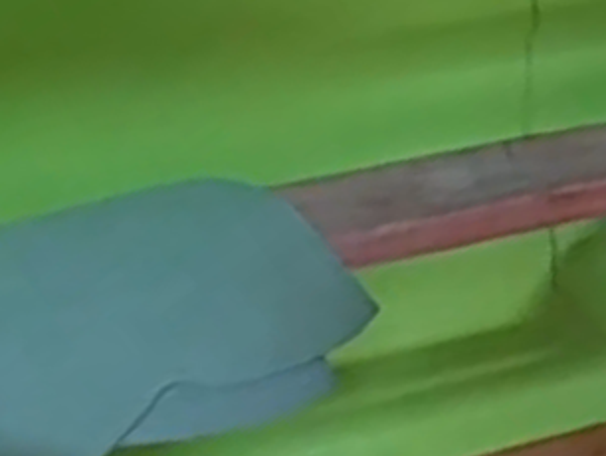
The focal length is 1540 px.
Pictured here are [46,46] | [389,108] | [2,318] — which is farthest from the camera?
[389,108]

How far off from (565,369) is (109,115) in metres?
0.391

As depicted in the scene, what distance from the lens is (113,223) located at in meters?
0.579

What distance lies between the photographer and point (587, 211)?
25.40 inches

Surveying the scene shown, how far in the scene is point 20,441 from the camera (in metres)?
0.528

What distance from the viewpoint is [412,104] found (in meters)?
0.816

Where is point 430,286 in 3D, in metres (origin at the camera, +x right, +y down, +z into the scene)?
(0.079, 0.036, 0.948)

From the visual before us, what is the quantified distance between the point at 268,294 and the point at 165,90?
0.219 meters

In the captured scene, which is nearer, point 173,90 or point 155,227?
point 155,227

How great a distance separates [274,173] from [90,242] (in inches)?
9.69

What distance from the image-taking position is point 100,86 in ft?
2.403

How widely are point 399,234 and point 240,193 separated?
0.206ft

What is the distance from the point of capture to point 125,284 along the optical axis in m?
0.555

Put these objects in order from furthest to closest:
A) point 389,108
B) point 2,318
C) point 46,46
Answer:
1. point 389,108
2. point 46,46
3. point 2,318

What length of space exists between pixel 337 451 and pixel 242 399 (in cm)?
41.5

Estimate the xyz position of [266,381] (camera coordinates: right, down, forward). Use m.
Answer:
(-0.013, 0.054, 0.547)

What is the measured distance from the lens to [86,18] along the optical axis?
2.318 feet

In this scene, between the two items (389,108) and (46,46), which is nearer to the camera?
(46,46)

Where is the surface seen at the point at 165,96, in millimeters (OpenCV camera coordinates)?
(-67, -64, 751)

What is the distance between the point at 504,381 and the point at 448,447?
5.5cm

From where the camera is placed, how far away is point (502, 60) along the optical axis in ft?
2.669

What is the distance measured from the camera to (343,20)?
30.22 inches

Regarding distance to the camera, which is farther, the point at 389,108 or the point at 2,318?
the point at 389,108
